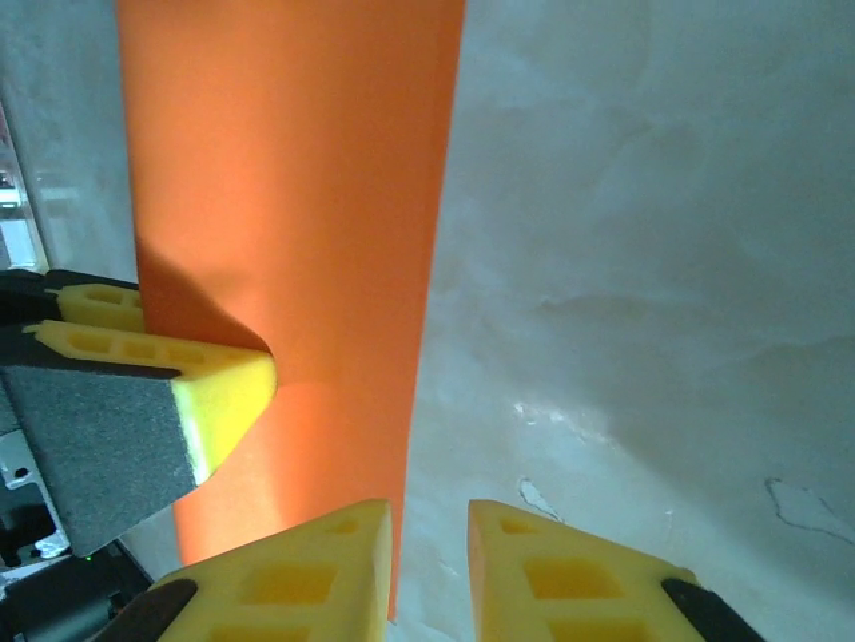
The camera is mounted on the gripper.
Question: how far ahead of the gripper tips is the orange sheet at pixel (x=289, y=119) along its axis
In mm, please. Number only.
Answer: 75

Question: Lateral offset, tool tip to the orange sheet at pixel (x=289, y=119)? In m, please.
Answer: 0.036 to the left

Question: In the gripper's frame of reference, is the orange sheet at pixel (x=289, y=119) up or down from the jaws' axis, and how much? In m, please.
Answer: 0.062 up

